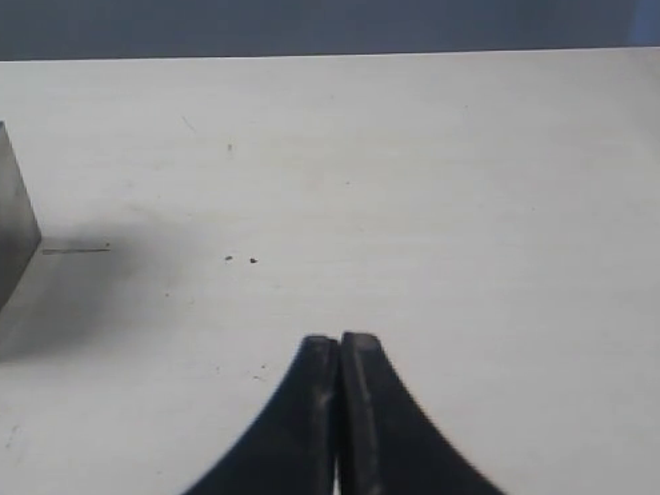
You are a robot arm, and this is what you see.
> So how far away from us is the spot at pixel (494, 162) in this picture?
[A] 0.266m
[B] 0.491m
B
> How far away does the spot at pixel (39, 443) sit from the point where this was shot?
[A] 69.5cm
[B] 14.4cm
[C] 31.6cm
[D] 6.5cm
C
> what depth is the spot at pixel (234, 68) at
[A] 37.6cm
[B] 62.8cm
B
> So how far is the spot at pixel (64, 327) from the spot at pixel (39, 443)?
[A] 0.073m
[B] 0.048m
A
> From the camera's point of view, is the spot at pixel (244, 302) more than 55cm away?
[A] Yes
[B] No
B
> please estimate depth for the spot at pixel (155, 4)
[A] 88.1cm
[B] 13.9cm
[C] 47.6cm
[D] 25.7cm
A
